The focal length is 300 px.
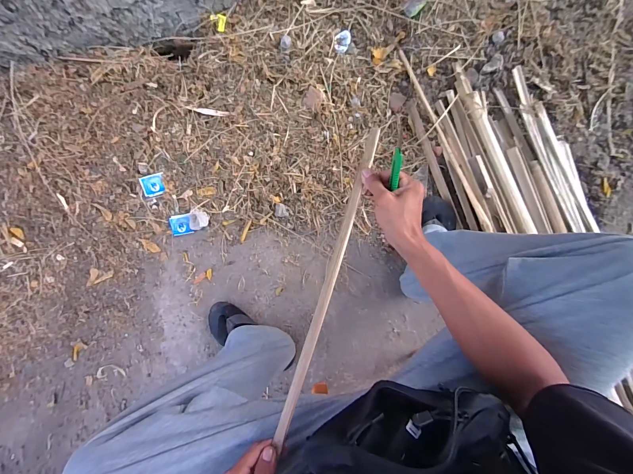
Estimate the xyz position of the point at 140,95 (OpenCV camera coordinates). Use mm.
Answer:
(-507, -408, 869)

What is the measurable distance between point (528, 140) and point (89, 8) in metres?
1.16

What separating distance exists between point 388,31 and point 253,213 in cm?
62.2

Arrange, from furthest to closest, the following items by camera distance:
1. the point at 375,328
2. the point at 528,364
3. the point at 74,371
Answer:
1. the point at 74,371
2. the point at 375,328
3. the point at 528,364

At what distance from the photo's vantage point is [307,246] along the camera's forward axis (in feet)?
2.78

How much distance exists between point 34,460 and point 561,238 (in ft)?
4.73

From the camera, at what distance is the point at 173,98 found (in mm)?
860

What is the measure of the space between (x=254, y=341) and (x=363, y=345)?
0.28 metres

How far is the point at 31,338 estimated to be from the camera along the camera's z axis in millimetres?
899

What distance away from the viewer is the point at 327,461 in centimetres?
33.0

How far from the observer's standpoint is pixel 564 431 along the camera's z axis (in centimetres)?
27.4

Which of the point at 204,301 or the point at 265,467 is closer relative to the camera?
the point at 265,467

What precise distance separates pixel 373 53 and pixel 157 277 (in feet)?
2.91

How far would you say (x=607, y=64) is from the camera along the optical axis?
2.606ft

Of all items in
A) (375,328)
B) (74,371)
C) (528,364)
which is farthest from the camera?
(74,371)

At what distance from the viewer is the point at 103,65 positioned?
86.3 cm

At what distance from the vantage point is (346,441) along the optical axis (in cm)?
33.3

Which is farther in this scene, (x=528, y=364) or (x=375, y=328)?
(x=375, y=328)

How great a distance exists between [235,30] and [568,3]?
2.995 ft

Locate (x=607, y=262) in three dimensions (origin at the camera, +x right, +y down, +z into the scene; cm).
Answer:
(35.4, 3.1, 36.8)

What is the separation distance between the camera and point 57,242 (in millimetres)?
884

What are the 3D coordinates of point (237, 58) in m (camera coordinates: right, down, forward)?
(-0.228, -0.514, 0.871)

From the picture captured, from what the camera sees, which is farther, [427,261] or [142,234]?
[142,234]
